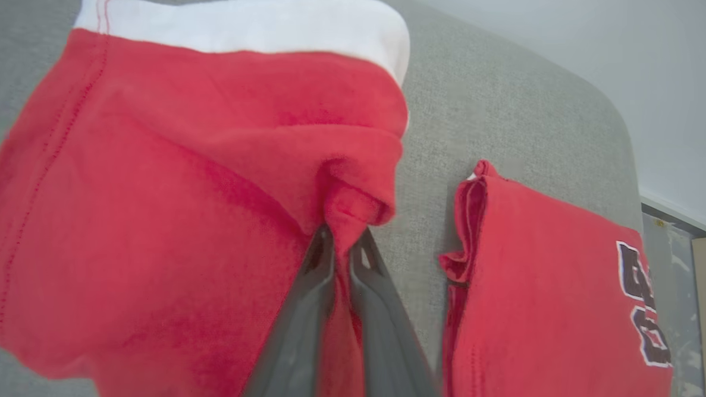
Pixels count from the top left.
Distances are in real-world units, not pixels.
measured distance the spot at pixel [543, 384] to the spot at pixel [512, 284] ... 2.5 inches
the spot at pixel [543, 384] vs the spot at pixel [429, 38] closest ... the spot at pixel [543, 384]
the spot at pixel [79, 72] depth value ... 5.9 inches
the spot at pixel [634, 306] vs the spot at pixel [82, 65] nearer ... the spot at pixel [82, 65]
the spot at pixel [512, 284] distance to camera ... 6.8 inches
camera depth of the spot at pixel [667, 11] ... 14.3 inches
